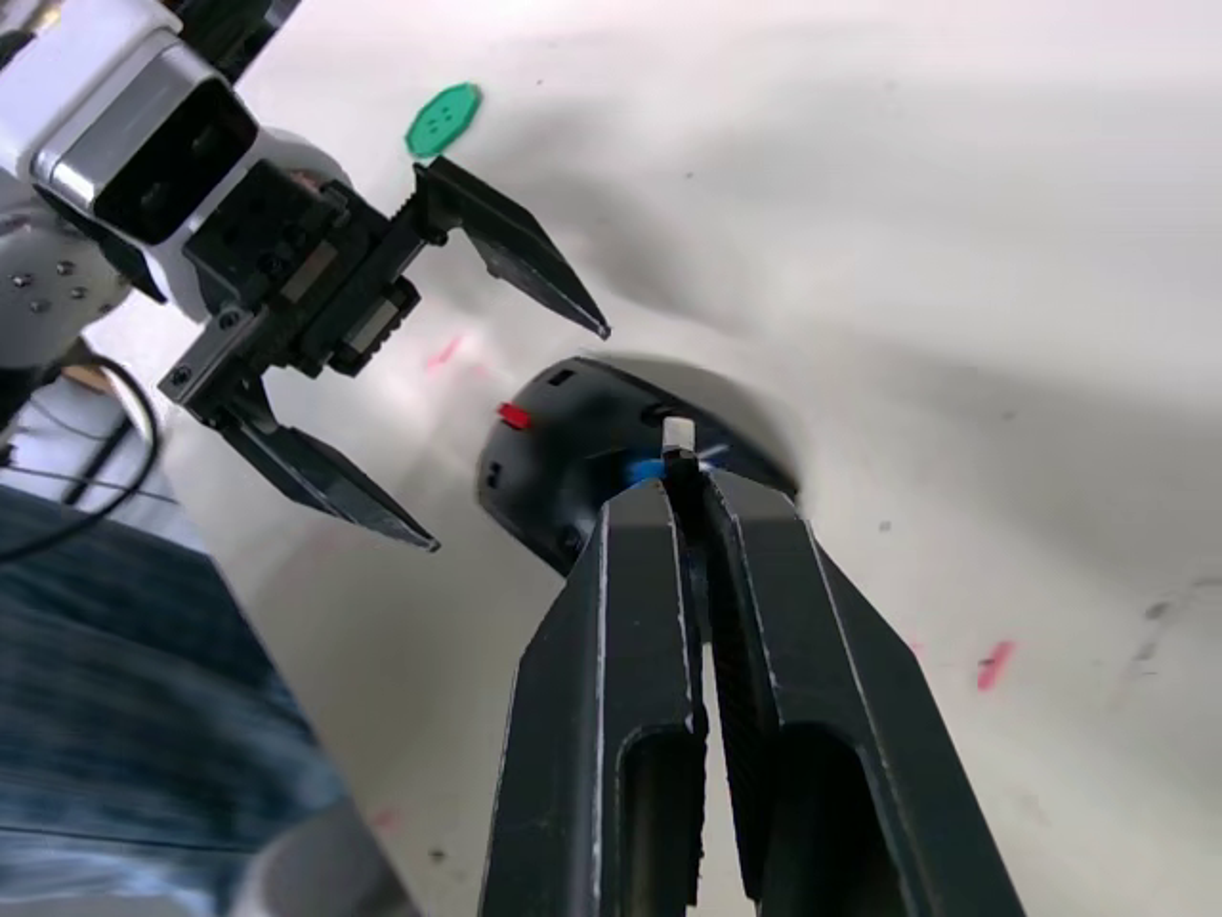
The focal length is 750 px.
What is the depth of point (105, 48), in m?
0.160
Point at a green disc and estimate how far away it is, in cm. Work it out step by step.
Pixel: (443, 119)
Edges: (410, 152), (476, 86)
Apparent size = √((476 - 410)² + (152 - 86)²) = 93 px
Physical size ≈ 4.8 cm
Distance = focal length · physical size / apparent size = 750 · 4.8 / 93 = 38.7 cm
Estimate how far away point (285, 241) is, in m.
0.200
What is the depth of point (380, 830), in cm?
21.6
